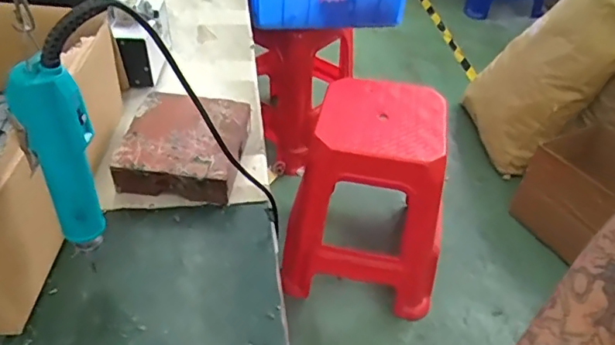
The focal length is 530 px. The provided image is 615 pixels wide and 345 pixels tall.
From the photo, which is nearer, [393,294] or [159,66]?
[159,66]

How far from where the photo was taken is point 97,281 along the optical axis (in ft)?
1.644

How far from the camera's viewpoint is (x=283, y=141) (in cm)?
166.6

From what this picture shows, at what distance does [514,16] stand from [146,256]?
8.459 feet

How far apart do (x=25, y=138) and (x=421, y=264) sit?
1058 mm

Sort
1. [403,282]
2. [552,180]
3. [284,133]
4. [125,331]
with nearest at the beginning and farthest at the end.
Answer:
[125,331] → [403,282] → [552,180] → [284,133]

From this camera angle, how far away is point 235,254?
0.533 metres

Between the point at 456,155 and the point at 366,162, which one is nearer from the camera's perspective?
the point at 366,162

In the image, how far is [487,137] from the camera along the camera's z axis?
1776 millimetres

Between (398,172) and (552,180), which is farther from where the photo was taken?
(552,180)

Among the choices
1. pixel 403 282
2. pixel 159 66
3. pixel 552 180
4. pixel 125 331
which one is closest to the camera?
pixel 125 331

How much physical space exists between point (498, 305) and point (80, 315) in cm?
115.3

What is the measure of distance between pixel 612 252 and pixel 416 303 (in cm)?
102.9

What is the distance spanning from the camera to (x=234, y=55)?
32.46 inches

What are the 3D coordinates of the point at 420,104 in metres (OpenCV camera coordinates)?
(0.266, -0.159, 1.233)

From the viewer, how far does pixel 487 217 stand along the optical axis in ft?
5.323

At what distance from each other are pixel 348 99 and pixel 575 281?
0.874m

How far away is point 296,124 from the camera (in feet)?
5.369

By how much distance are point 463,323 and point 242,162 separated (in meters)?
0.895

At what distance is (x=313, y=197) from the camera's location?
1.214 meters

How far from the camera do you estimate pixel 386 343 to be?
51.00 inches

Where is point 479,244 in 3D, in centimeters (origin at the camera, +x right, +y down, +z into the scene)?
(49.2, 20.8, 150.8)

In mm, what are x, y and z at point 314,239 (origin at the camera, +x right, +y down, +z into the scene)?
(18, 164, 1282)
